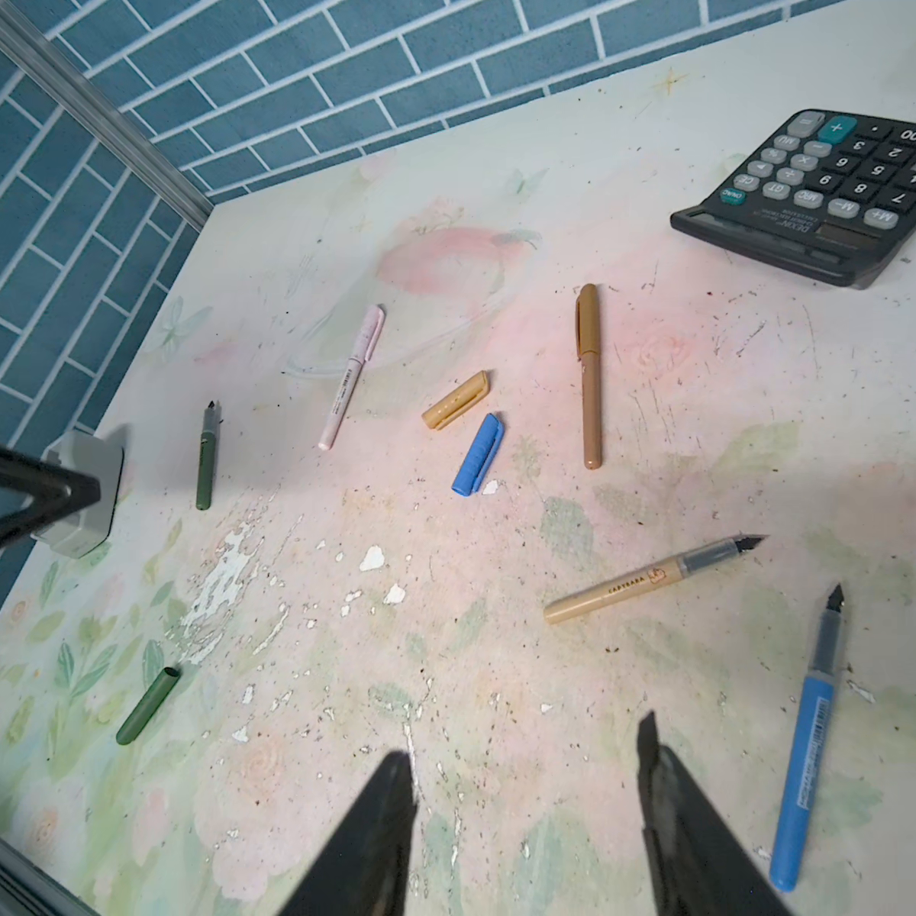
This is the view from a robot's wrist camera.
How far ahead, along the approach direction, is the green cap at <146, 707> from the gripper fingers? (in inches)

The green cap at <146, 707>: 8.7 in.

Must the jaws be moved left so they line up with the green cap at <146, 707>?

Yes.

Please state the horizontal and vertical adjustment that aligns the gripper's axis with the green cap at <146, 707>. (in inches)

It's 11.1 in left and 9.3 in down.

